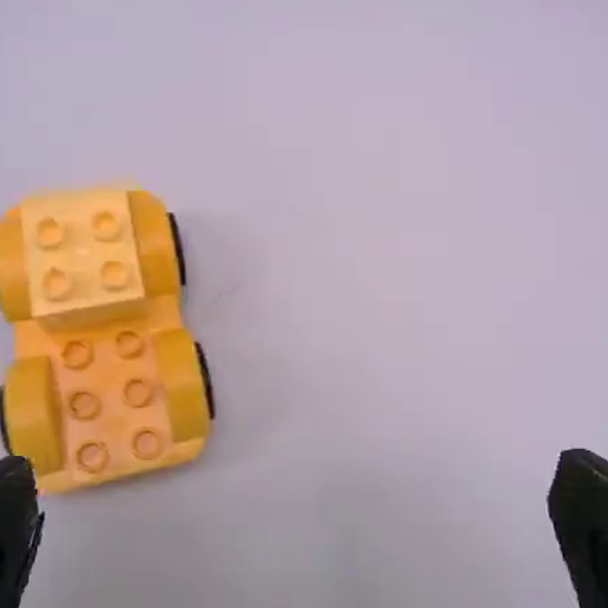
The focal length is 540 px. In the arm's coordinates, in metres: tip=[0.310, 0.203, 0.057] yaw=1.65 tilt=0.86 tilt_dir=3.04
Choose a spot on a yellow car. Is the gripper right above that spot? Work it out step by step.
Yellow car: at (105, 393)
Where the gripper would land: (240, 494)
Offset right in the image ≈ -0.044 m
Offset up in the image ≈ 0.028 m
Image right, in the arm's axes = (cos(yaw), sin(yaw)) = (cos(1.65), sin(1.65)) = (-0.079, 0.997)
Image up, in the arm's axes = (-sin(yaw), cos(yaw)) = (-0.997, -0.079)
Move = offset right × image right + offset up × image up = -0.044 × (-0.079, 0.997) + 0.028 × (-0.997, -0.079) = (-0.024, -0.046) m
Goal = tip + move = (0.310, 0.203) + (-0.024, -0.046) = (0.286, 0.157) m
Length of the move = √((-0.024)² + (-0.046)²) = 0.052 m
Lined up (within 0.02 m)? 0.052 ≥ 0.02, so no
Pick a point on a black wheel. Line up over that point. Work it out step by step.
Black wheel: at (201, 355)
Where the gripper would land: (240, 494)
Offset right in the image ≈ -0.016 m
Offset up in the image ≈ 0.040 m
Image right, in the arm's axes = (cos(yaw), sin(yaw)) = (cos(1.65), sin(1.65)) = (-0.079, 0.997)
Image up, in the arm's axes = (-sin(yaw), cos(yaw)) = (-0.997, -0.079)
Move = offset right × image right + offset up × image up = -0.016 × (-0.079, 0.997) + 0.040 × (-0.997, -0.079) = (-0.039, -0.019) m
Goal = tip + move = (0.310, 0.203) + (-0.039, -0.019) = (0.271, 0.184) m
Length of the move = √((-0.039)² + (-0.019)²) = 0.043 m
Lined up already (within 0.02 m)? 0.043 ≥ 0.02, so no
